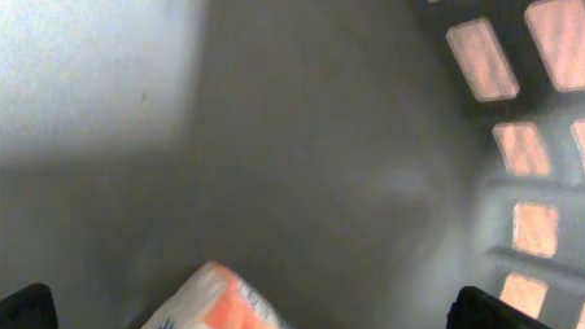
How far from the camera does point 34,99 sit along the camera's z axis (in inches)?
4.11

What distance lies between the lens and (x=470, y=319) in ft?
0.305

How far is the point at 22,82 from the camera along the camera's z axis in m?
0.103

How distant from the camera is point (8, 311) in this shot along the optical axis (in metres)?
0.077
